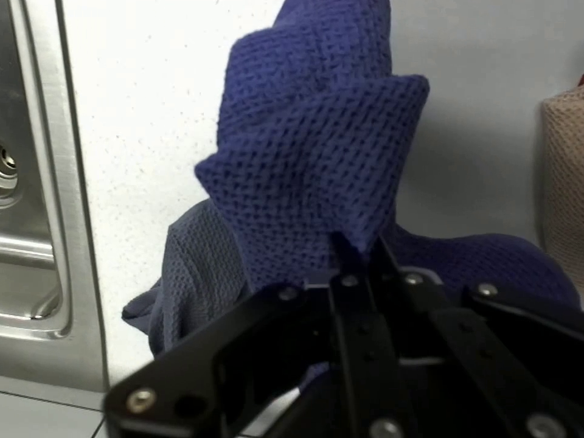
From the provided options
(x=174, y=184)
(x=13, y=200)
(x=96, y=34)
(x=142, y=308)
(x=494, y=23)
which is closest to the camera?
(x=494, y=23)

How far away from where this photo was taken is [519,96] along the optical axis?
0.347 metres

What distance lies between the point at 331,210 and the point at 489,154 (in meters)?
0.272

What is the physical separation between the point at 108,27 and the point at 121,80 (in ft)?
0.140

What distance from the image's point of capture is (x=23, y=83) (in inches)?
15.56

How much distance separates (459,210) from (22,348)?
0.529 meters

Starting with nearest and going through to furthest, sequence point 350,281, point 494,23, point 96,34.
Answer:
1. point 350,281
2. point 494,23
3. point 96,34

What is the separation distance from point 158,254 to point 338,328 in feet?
1.267

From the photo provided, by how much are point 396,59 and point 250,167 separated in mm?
251

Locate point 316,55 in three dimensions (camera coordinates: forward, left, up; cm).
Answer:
(14.6, -0.8, 5.4)

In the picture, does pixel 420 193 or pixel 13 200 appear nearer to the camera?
pixel 420 193

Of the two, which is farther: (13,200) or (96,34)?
(13,200)

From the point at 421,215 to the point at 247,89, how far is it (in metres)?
0.286

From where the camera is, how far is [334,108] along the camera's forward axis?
0.450 ft

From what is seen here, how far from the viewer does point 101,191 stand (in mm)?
430

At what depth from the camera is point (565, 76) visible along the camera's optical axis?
337 millimetres

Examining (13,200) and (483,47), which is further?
(13,200)

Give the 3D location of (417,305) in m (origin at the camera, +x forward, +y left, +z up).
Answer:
(0.112, -0.031, -0.021)

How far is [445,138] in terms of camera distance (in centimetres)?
36.8

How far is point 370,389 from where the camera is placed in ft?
0.260

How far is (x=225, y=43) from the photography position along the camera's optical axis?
0.356m

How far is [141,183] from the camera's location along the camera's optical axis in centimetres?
42.1

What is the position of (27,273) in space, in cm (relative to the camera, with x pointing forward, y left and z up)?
(59.8, 36.4, -7.5)
